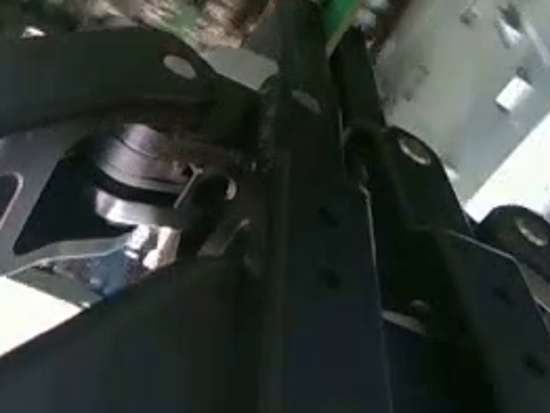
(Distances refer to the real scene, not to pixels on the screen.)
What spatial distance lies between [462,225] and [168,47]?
4.9cm

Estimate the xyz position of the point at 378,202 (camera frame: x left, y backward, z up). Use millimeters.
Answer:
(-15, -122, 1)

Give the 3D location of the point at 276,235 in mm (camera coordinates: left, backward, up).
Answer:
(0, -89, -3)

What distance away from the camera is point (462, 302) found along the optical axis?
0.095 meters

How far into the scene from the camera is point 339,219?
9.6 cm

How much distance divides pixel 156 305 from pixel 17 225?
27mm

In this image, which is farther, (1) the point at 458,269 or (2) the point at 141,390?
(1) the point at 458,269

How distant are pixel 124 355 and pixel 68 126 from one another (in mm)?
33

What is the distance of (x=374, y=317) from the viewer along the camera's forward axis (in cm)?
8.5

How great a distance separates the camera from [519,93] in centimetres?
25.7

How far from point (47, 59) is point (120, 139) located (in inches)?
0.59

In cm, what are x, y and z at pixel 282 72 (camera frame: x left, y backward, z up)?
(-0.1, -12.9, 2.1)

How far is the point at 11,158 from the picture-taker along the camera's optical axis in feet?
0.301

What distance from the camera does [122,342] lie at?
0.077 meters

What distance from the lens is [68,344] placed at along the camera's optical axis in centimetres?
7.4

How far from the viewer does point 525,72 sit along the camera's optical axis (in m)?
0.258

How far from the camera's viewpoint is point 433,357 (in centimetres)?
9.5

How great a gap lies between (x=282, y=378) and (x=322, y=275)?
1.7 cm

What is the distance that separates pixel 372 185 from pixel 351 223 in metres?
0.030
